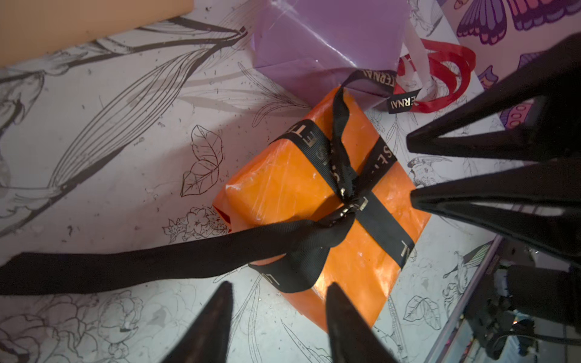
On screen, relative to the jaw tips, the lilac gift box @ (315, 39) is higher.
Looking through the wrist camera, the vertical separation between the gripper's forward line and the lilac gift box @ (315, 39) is 10.9 cm up.
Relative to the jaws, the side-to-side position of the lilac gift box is 3.1 cm right.
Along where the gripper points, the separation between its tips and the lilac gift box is 14.6 cm.
